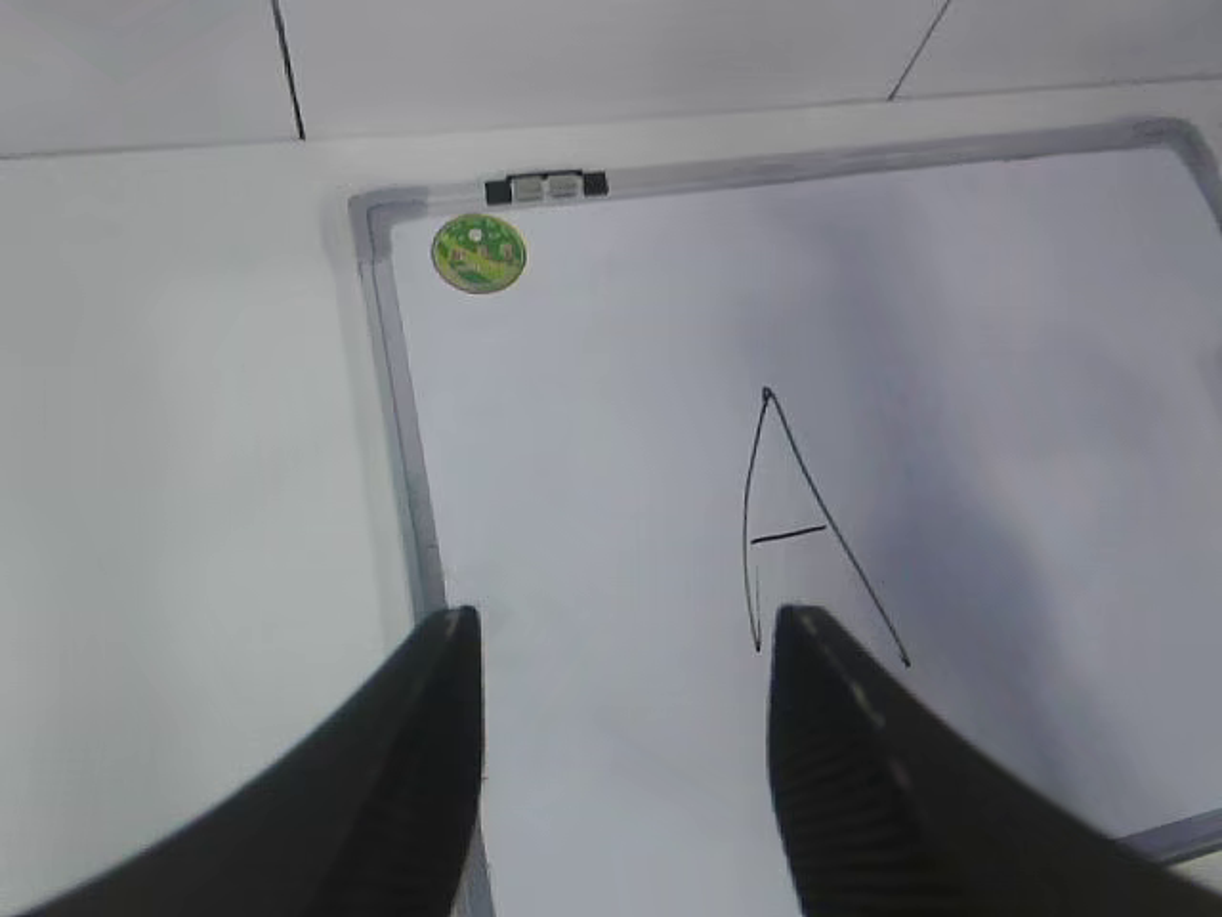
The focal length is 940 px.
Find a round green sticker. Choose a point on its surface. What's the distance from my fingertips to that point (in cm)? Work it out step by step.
Where the fingertips would meet: pixel (632, 704), depth ≈ 12.0 cm
Round green sticker: pixel (478, 247), depth ≈ 56.0 cm
Ahead = object depth − fingertip depth = 56.0 − 12.0 = 44.0 cm
Right of the fingertips ≈ -8.2 cm
Down from the fingertips ≈ -14.3 cm
Total distance = √(ahead² + right² + down²) = √(44.0² + (-8.2)² + (-14.3)²) = 47.0 cm
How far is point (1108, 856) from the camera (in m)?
0.068
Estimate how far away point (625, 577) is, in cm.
49.5
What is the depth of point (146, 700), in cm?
43.8
